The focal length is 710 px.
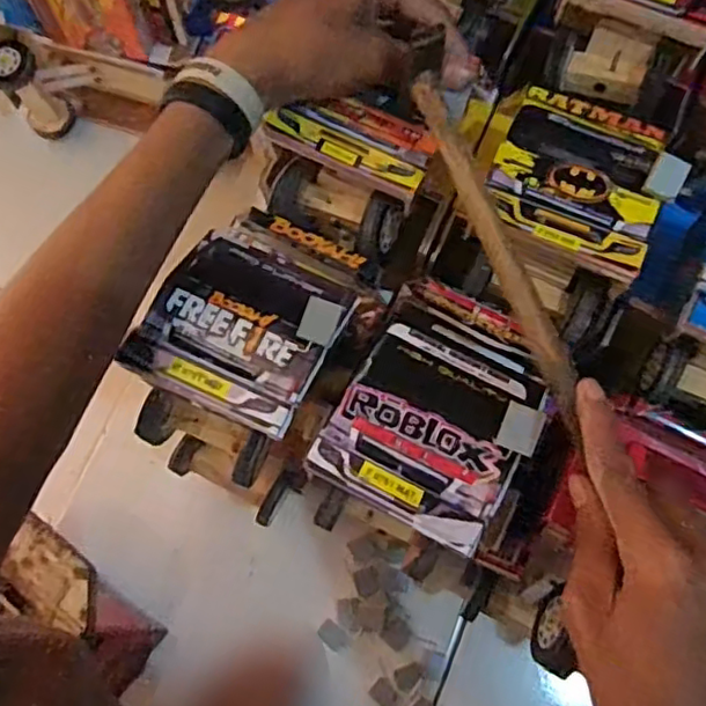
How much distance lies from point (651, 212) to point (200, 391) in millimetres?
276

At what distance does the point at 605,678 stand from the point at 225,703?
448 mm

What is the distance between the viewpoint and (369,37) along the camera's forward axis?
1.275 ft

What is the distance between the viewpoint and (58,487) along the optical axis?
68.9 cm

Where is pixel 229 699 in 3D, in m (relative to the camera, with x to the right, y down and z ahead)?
(-0.112, 0.315, 0.650)

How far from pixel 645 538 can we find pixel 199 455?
0.404 m

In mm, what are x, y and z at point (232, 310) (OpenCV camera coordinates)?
(-68, -24, 401)

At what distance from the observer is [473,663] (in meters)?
0.809

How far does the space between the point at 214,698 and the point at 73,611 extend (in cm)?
20.0

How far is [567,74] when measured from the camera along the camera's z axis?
0.501 m

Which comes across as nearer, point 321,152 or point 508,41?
point 321,152

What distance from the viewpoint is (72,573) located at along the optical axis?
20.57 inches

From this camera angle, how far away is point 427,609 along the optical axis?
0.664 m

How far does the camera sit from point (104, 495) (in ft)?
2.287

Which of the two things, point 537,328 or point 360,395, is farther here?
point 360,395

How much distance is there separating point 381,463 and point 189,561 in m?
0.379

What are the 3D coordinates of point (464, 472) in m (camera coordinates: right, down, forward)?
(0.059, 0.063, 0.378)

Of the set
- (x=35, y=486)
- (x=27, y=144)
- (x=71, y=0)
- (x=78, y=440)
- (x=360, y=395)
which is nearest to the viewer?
(x=35, y=486)

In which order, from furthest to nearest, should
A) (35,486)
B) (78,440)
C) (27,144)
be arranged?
(27,144) > (78,440) > (35,486)

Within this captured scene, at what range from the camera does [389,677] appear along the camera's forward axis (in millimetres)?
653

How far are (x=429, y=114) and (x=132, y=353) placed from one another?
20.7 centimetres

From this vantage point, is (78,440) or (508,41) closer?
(508,41)

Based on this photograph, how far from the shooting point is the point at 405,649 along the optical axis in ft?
2.160
